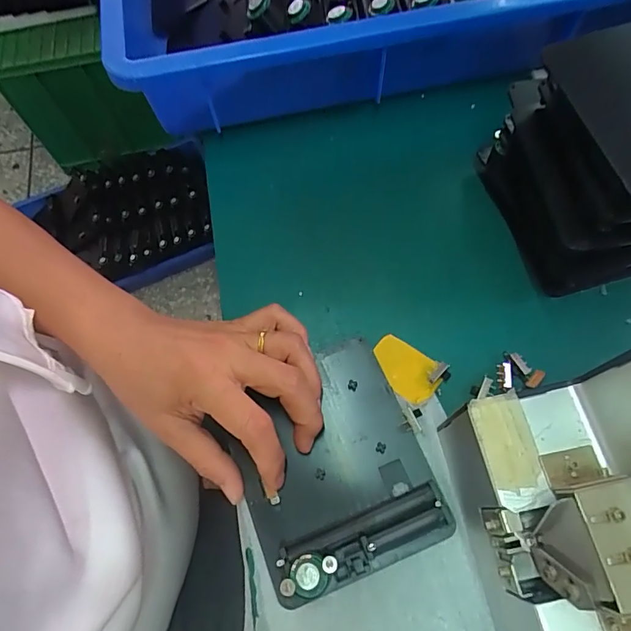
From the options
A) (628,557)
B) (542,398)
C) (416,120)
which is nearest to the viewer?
(628,557)

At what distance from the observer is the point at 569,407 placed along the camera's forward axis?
0.217 metres

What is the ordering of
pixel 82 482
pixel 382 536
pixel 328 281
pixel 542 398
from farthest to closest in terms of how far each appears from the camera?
pixel 328 281 > pixel 82 482 > pixel 382 536 > pixel 542 398

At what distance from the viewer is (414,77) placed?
365 millimetres

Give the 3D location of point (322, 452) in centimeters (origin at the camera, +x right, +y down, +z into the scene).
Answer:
(0.4, 8.7, 29.0)

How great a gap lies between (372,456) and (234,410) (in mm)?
94

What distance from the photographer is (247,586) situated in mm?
267

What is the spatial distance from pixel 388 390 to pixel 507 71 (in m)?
0.276

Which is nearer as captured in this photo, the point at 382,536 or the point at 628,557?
the point at 628,557

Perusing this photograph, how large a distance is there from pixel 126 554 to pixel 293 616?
0.113 metres

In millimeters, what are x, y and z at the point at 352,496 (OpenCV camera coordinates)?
(23, 112, 283)

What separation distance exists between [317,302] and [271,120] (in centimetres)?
28.8

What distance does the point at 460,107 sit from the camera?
0.393 m

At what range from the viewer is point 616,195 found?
0.234 m

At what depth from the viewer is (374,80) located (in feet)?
1.206

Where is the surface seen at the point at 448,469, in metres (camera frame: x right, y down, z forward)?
(0.081, 0.094, 0.279)

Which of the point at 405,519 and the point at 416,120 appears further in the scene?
the point at 416,120

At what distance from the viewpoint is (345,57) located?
0.329 meters

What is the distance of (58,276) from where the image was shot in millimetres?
310

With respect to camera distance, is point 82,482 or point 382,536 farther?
point 82,482

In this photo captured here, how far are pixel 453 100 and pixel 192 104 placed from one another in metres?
0.220

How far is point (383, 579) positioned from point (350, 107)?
1.189ft

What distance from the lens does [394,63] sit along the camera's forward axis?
13.58 inches
